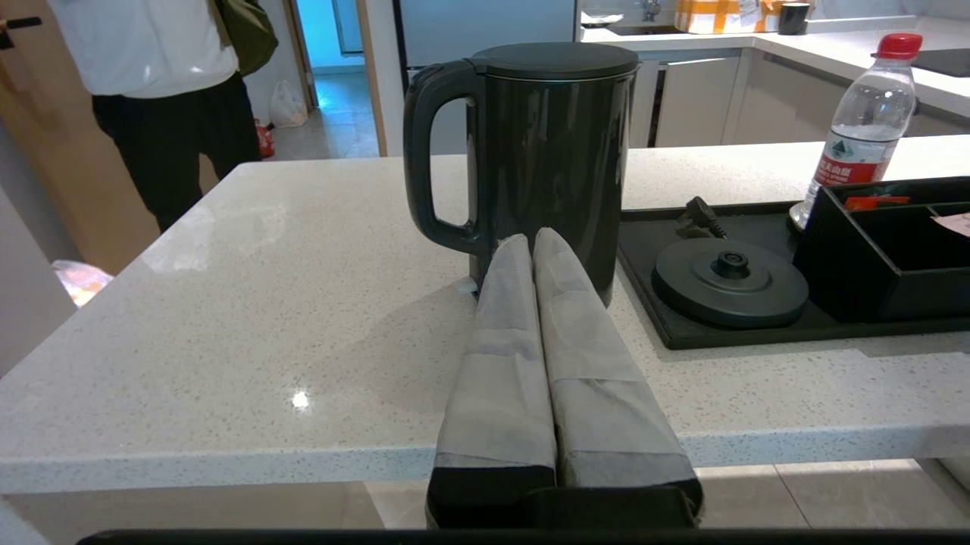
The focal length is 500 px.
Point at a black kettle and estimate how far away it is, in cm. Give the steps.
Position in the image: (546, 160)
Opposite edges: (402, 151), (624, 176)
Size in pixels = √((624 − 402)² + (176 − 151)²) = 223 px
Real size ≈ 17.5 cm
Depth = focal length × real size / size in pixels = 500 × 17.5 / 223 = 39.2 cm
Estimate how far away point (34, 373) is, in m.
0.442
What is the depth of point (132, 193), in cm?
203.7
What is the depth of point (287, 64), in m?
4.605
